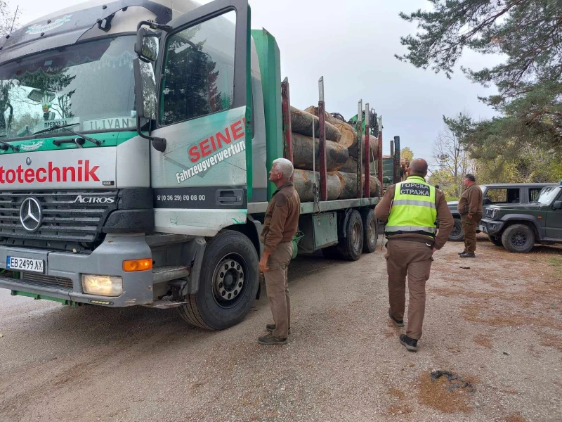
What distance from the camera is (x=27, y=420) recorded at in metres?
2.54

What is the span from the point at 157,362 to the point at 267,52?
345 centimetres

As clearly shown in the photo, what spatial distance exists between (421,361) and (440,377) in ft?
0.92

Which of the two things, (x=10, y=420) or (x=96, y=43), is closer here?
(x=10, y=420)

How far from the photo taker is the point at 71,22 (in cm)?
362

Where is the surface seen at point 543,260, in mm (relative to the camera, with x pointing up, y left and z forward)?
(-1030, -5455, 7906)

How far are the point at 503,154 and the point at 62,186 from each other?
37.1ft

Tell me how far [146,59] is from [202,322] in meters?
2.43

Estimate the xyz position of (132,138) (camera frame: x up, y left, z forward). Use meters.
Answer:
(0.61, 1.26, 3.21)

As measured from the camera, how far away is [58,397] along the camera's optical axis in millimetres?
2811

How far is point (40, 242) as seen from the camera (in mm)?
3559

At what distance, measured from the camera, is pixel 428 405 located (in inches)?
101

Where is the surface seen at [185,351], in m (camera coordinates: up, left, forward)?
(-1.30, 0.88, 3.53)

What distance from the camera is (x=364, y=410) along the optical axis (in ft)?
8.34

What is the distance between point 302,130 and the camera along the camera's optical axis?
18.2 feet

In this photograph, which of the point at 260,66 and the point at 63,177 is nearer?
the point at 63,177

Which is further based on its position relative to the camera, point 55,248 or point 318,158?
point 318,158

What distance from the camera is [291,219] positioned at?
3510mm

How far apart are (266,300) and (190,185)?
2.32 meters

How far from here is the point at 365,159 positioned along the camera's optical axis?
7.82 m

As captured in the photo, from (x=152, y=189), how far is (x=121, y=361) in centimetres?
155

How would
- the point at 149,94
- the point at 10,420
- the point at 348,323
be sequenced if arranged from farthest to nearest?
the point at 348,323 > the point at 149,94 > the point at 10,420

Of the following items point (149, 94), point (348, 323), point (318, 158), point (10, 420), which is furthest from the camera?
point (318, 158)
